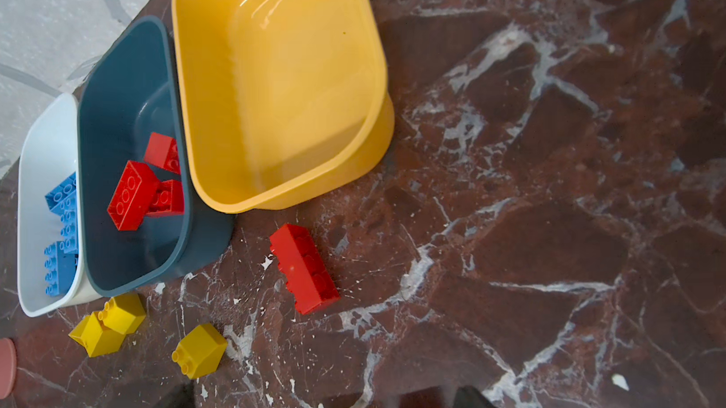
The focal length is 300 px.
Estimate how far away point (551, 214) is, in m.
0.179
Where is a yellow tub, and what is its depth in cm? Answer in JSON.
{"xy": [281, 63], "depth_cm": 28.6}
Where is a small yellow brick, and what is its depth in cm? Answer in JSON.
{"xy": [198, 353], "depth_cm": 27.5}
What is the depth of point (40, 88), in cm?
51.8
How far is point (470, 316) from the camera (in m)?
0.194
